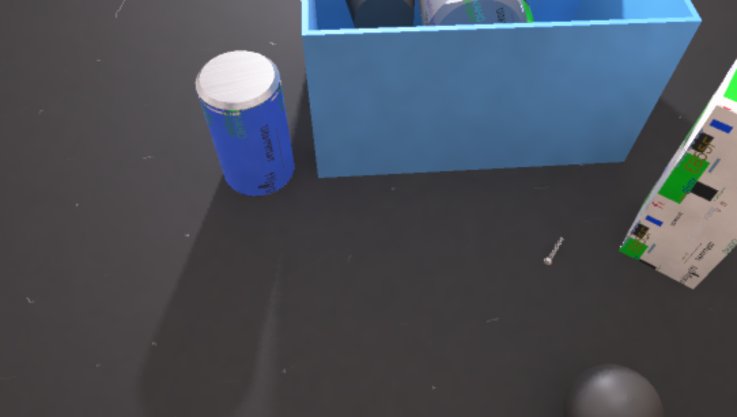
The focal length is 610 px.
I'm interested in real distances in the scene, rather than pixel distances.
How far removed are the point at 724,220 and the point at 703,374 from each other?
0.125m

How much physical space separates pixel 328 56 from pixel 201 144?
20.4cm

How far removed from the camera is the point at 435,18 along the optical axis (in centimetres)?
51.6

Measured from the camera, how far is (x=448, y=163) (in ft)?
1.893

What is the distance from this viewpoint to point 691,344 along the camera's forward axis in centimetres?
48.6

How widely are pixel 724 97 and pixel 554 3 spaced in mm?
325

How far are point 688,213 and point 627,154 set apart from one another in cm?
13.7

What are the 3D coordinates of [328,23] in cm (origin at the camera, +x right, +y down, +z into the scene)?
(-4.4, -20.3, 67.4)

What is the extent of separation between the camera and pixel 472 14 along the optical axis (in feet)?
1.675

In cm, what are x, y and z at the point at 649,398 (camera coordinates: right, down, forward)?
(18.7, 12.7, 39.9)

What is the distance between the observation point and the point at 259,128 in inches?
19.43

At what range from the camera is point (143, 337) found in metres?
0.492

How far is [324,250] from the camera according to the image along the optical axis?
0.537 meters

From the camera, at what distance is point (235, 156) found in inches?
20.42

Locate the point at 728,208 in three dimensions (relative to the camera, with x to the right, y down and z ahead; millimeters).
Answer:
(261, 0, 433)

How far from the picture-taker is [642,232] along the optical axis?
502 millimetres
